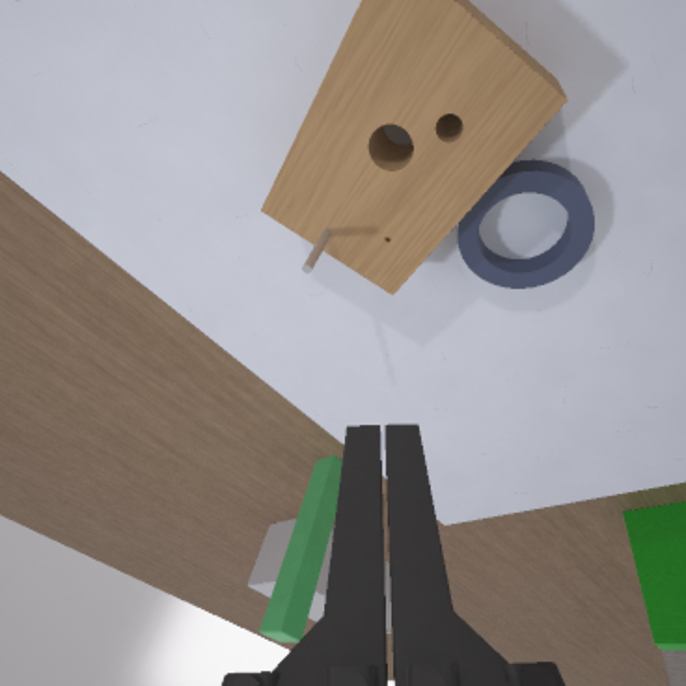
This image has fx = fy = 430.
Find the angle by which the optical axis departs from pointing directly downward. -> around 46°
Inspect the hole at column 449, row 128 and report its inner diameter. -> around 0.018 metres
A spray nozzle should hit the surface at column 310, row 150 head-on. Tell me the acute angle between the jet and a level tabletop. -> around 90°
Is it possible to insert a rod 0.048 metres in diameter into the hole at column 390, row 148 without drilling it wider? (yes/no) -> no
